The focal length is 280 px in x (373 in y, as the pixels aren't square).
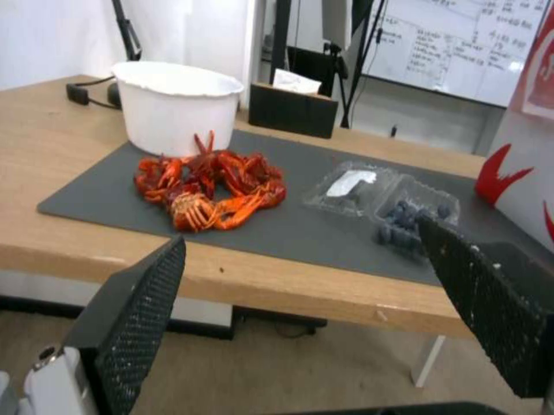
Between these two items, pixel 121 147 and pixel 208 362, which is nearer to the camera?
pixel 121 147

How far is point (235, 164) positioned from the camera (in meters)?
0.430

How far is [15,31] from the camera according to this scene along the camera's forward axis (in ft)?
2.537

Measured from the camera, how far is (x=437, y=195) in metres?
0.481

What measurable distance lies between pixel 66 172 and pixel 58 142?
0.100 metres

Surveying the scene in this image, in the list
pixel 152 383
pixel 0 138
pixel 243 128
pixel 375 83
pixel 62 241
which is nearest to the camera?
pixel 62 241

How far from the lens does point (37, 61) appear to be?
80.1 cm

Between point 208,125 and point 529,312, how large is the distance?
17.74 inches

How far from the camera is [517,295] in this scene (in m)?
0.069

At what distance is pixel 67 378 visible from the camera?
62 mm

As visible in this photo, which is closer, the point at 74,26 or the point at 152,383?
the point at 74,26

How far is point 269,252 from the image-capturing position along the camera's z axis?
32.1 centimetres

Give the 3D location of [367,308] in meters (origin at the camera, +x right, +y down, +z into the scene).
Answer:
(0.092, 0.075, 0.285)

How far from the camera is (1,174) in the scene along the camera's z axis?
349mm

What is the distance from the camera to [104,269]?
0.890 ft

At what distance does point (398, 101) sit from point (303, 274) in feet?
10.468

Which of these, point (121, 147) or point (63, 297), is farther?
point (63, 297)

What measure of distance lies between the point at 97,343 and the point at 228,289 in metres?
0.214

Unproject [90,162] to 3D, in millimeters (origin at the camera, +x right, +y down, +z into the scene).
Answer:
(-279, -53, 416)

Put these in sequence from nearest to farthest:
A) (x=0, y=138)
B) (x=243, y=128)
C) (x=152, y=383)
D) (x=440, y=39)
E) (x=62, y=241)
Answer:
(x=62, y=241) → (x=0, y=138) → (x=243, y=128) → (x=152, y=383) → (x=440, y=39)

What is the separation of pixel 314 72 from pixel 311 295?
2.489 m

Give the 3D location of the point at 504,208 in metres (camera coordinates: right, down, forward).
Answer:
(0.443, -0.002, 0.542)

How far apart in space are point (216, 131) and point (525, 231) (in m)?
0.563
